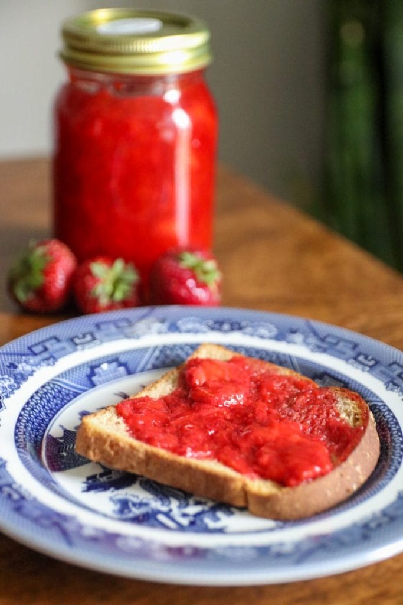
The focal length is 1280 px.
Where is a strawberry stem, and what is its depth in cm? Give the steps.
Location: (114, 280)
Opposite edges: (92, 295), (133, 267)
Apparent size = √((133 − 92)² + (295 − 267)²) = 50 px
Physical size ≈ 2.4 cm
Depth = focal length × physical size / apparent size = 1280 × 2.4 / 50 = 61.4 cm
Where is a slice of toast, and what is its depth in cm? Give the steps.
Location: (220, 477)
Opposite edges: (78, 438), (370, 472)
Apparent size = √((370 − 78)² + (472 − 438)²) = 294 px
Physical size ≈ 10.8 cm
Depth = focal length × physical size / apparent size = 1280 × 10.8 / 294 = 47.0 cm
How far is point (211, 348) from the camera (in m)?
0.56
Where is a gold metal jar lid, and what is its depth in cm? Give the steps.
Location: (134, 42)
Opposite edges: (64, 39), (208, 45)
Apparent size = √((208 − 64)² + (45 − 39)²) = 144 px
Physical size ≈ 6.9 cm
Depth = focal length × physical size / apparent size = 1280 × 6.9 / 144 = 61.3 cm
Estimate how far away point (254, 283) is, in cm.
66.6
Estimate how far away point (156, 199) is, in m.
0.63
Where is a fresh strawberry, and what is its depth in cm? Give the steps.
Location: (42, 276)
Opposite edges: (26, 308), (60, 241)
Apparent size = √((60 − 26)² + (308 − 241)²) = 75 px
Physical size ≈ 3.6 cm
Depth = focal length × physical size / apparent size = 1280 × 3.6 / 75 = 61.4 cm
